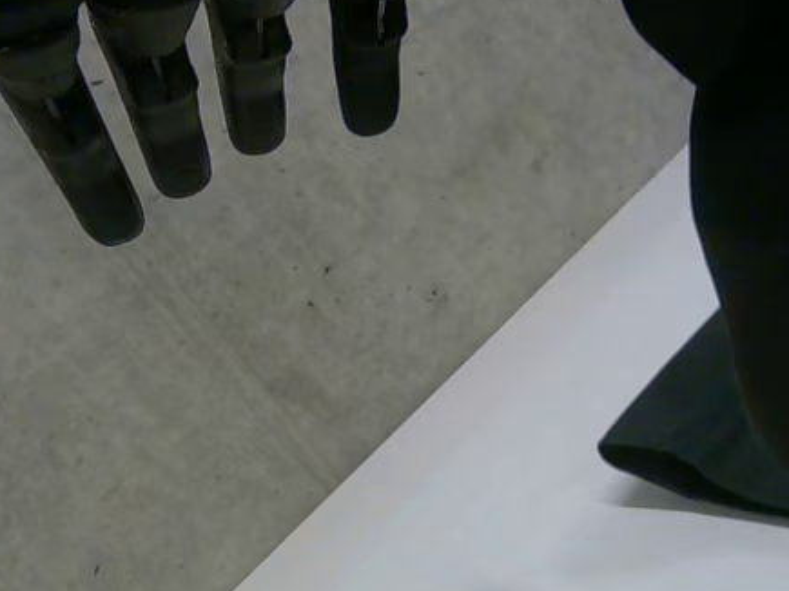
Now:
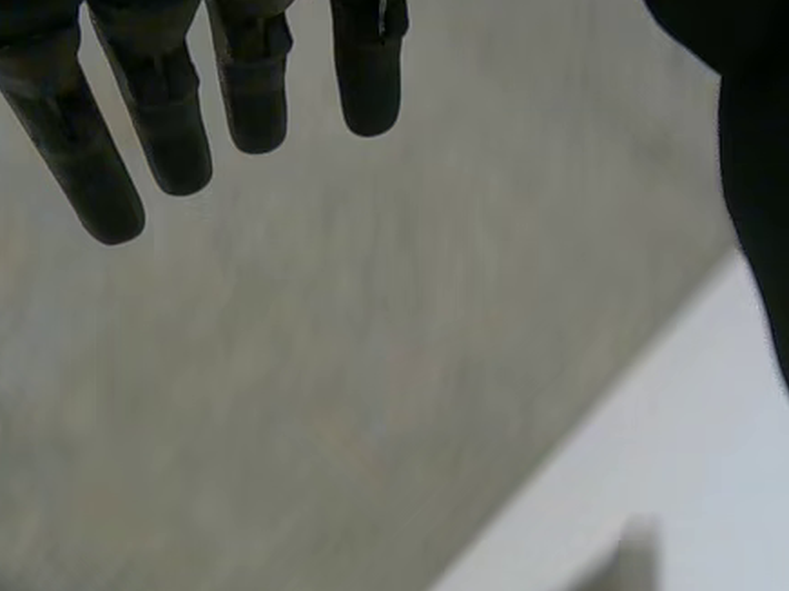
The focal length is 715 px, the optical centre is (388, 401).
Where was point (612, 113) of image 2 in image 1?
[250, 351]
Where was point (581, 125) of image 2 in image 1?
[222, 360]
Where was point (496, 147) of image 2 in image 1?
[142, 375]
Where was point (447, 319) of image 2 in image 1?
[84, 522]
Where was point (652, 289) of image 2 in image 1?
[278, 498]
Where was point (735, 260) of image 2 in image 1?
[350, 476]
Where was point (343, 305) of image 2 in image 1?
out of view
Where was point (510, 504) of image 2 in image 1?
out of view
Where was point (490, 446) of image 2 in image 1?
out of view
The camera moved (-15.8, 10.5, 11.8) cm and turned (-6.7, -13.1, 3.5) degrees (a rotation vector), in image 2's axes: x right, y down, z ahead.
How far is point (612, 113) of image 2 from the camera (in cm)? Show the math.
In image 1: (250, 351)
Lens distortion: small
With the camera's turn undone = (250, 351) rotated by (6.7, 13.1, -3.5) degrees = (409, 271)
Disparity in x = 409 − 612 = -203 px
Pixels from centre = 409 − 388 = 21 px
Depth = (focal length × move right − pixels from centre × move ahead) ÷ disparity = (715 × (-15.8) − 21 × 11.8) ÷ (-203) = (-11297 − 247.8) ÷ (-203) = -11544.8 ÷ (-203) = 56.9 cm
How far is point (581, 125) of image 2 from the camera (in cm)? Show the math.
In image 1: (222, 360)
Lens distortion: small
With the camera's turn undone = (222, 360) rotated by (6.7, 13.1, -3.5) degrees = (383, 282)
Disparity in x = 383 − 581 = -198 px
Pixels from centre = 383 − 388 = -5 px
Depth = (focal length × move right − pixels from centre × move ahead) ÷ disparity = (715 × (-15.8) − (-5) × 11.8) ÷ (-198) = (-11297 − (-59)) ÷ (-198) = -11238 ÷ (-198) = 56.8 cm
